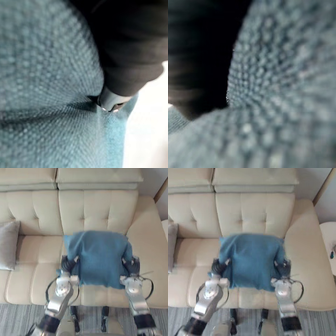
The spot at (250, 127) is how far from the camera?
0.6 inches.
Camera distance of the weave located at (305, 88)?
0.7 inches.
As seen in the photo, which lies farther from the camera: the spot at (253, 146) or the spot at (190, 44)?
The spot at (190, 44).
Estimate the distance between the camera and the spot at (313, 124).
0.6 inches.
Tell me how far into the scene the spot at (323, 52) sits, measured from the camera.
0.7 inches.
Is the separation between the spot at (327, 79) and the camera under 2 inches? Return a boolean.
True
